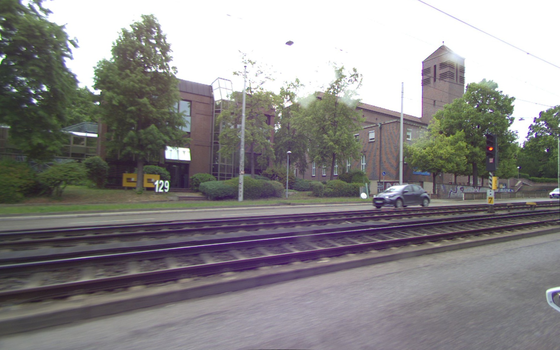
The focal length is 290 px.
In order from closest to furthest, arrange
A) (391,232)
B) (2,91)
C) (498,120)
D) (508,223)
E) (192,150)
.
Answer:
(391,232) < (508,223) < (2,91) < (192,150) < (498,120)

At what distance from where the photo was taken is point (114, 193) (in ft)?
67.5

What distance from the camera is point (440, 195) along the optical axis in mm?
31840

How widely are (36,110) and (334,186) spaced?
23372 mm

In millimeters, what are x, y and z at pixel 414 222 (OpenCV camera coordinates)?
(4423, 1460, 9609)

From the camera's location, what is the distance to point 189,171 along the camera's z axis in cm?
2979

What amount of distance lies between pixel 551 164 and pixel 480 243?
7917 cm

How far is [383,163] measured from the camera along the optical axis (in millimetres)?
39086

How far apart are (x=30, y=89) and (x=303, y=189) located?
22426mm

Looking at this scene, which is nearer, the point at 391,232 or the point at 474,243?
the point at 474,243

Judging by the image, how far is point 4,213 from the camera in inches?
514

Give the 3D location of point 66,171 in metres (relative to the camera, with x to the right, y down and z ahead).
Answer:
(-13.33, -0.33, 17.78)

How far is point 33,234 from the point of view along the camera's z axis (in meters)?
7.44

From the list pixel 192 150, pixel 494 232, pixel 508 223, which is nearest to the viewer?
pixel 494 232

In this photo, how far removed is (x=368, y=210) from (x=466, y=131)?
116ft

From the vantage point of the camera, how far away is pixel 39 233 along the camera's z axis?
24.6 feet

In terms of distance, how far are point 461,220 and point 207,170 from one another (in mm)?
24866

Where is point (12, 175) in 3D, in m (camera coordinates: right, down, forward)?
(-15.94, -0.10, 16.97)

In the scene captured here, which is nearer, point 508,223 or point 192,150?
point 508,223

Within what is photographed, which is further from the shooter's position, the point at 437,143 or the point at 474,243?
the point at 437,143

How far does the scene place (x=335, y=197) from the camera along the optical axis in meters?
23.5

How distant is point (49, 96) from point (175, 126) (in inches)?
310

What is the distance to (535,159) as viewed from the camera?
67.6 metres
